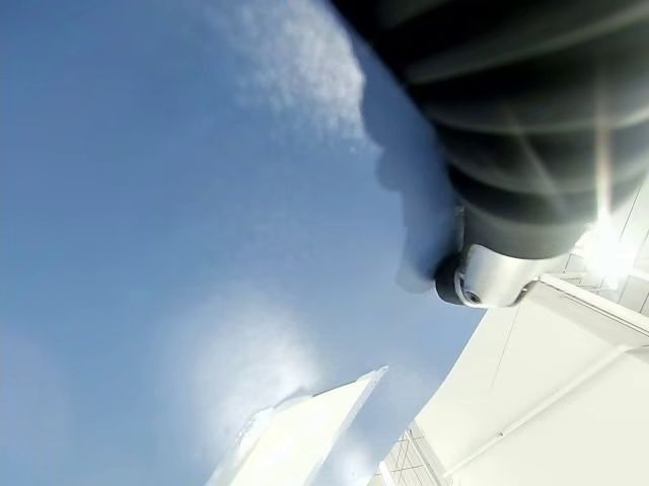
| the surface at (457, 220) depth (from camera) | 93 millimetres |
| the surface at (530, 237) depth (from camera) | 68 millimetres |
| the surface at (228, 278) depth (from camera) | 66 millimetres |
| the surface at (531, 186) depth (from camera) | 61 millimetres |
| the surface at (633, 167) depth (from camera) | 50 millimetres |
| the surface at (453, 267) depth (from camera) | 101 millimetres |
